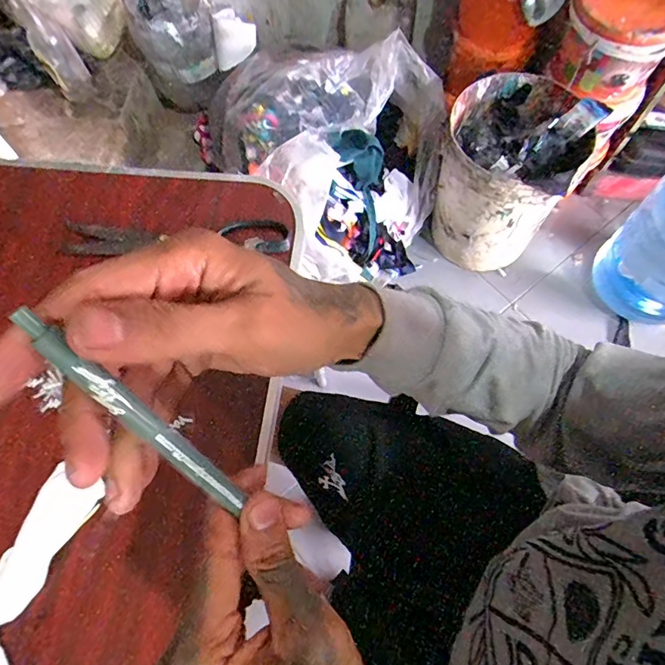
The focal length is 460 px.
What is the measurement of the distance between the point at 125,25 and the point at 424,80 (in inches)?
31.87

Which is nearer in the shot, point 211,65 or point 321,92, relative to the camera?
point 321,92

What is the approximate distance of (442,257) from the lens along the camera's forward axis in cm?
118.5

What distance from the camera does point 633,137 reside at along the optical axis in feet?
3.458

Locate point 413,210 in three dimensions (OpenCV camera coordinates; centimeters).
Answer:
(20.5, -30.6, 113.8)

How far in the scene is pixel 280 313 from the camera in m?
0.192

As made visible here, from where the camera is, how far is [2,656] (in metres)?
0.369

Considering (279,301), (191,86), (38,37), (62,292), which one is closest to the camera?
(62,292)

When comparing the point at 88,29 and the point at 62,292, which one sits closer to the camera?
the point at 62,292

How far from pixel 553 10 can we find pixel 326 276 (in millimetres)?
692

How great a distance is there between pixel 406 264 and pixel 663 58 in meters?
0.654

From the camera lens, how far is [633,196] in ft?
3.771

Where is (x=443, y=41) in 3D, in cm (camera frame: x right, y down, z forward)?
(26.7, -69.8, 108.9)

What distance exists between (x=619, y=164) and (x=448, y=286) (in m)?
0.504

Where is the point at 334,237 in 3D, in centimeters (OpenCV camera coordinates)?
(0.5, -22.4, 107.7)

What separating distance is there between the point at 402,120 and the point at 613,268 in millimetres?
584

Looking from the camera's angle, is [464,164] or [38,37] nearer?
[464,164]

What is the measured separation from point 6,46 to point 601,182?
1.622 m

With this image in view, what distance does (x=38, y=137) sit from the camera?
48.11 inches

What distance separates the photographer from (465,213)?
101.7cm

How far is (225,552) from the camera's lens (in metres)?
0.206

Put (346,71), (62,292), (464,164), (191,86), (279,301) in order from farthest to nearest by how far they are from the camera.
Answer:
(191,86) > (346,71) > (464,164) > (279,301) > (62,292)

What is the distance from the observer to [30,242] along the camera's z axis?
0.503 m
